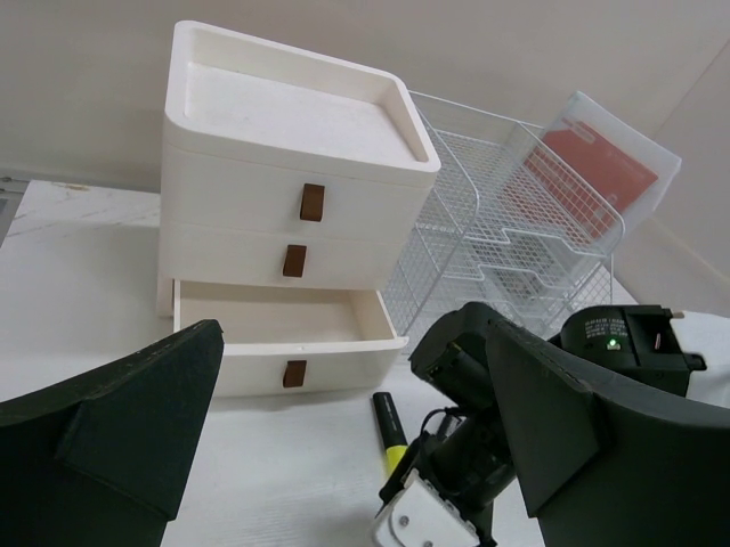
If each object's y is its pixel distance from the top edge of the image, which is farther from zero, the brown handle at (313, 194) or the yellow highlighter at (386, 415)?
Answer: The yellow highlighter.
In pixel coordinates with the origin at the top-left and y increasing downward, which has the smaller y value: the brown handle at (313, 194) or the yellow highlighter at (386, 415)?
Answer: The brown handle.
